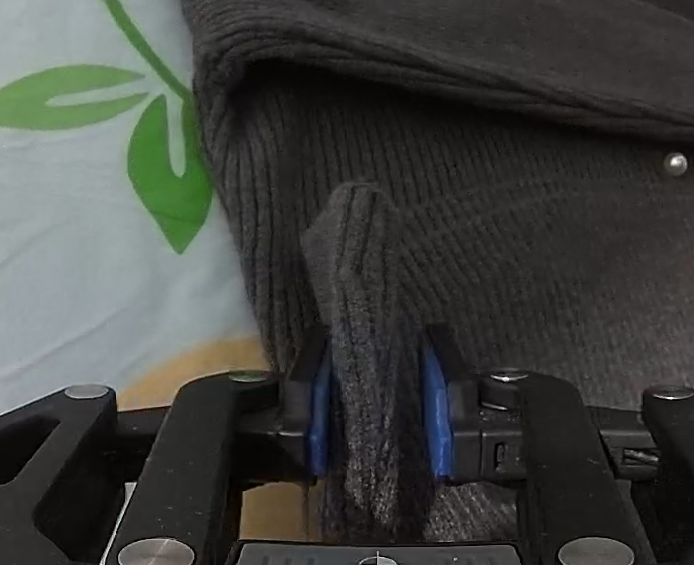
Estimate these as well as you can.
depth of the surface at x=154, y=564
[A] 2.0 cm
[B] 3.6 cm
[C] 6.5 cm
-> [C] 6.5 cm
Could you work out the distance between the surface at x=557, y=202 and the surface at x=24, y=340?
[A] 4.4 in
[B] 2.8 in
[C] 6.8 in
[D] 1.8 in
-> [C] 6.8 in
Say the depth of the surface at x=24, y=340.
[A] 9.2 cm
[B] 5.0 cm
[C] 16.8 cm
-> [C] 16.8 cm
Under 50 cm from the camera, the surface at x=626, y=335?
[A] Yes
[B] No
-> [A] Yes
